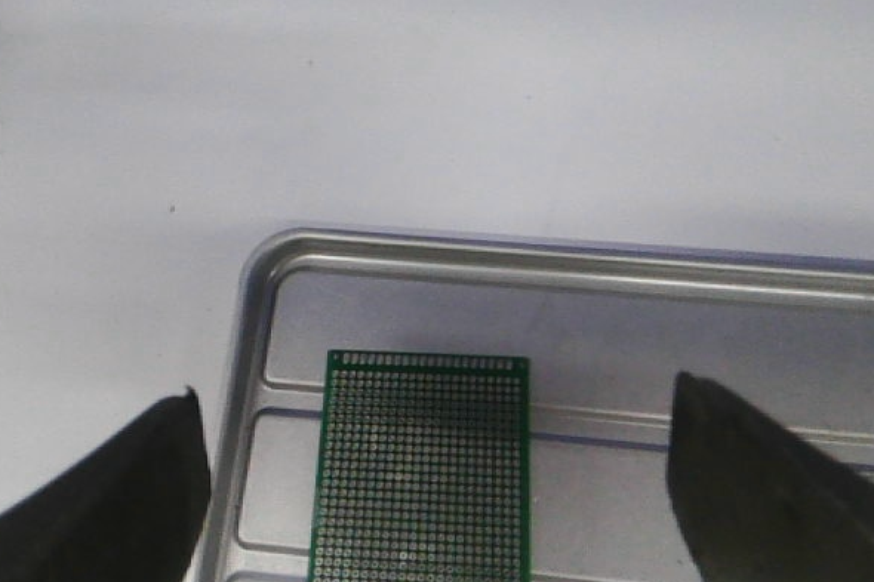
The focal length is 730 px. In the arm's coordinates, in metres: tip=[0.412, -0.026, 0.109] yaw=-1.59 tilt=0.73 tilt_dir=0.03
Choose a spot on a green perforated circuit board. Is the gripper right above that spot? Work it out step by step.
Green perforated circuit board: pixel (422, 474)
Where the gripper would land: (457, 479)
Error right in the image ≈ -0.010 m
Error up in the image ≈ 0.002 m
Image right, in the arm's axes = (cos(yaw), sin(yaw)) = (cos(-1.59), sin(-1.59)) = (-0.019, -1.000)
Image up, in the arm's axes = (-sin(yaw), cos(yaw)) = (1.000, -0.019)
Move = error right · image right + error up · image up = -0.010 · (-0.019, -1.000) + 0.002 · (1.000, -0.019) = (0.002, 0.010) m
New position = tip + move = (0.412, -0.026) + (0.002, 0.010) = (0.414, -0.016) m
Distance to move = √(0.002² + 0.010²) = 0.010 m
Lined up (within 0.02 m)? 0.010 < 0.02, so yes
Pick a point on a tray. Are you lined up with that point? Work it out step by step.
Tray: pixel (799, 333)
Where the gripper would land: (457, 479)
Error right in the image ≈ 0.101 m
Error up in the image ≈ 0.039 m
Image right, in the arm's axes = (cos(yaw), sin(yaw)) = (cos(-1.59), sin(-1.59)) = (-0.019, -1.000)
Image up, in the arm's axes = (-sin(yaw), cos(yaw)) = (1.000, -0.019)
Move = error right · image right + error up · image up = 0.101 · (-0.019, -1.000) + 0.039 · (1.000, -0.019) = (0.037, -0.102) m
New position = tip + move = (0.412, -0.026) + (0.037, -0.102) = (0.449, -0.128) m
Distance to move = √(0.037² + (-0.102)²) = 0.109 m
Lined up (within 0.02 m)? 0.109 ≥ 0.02, so no
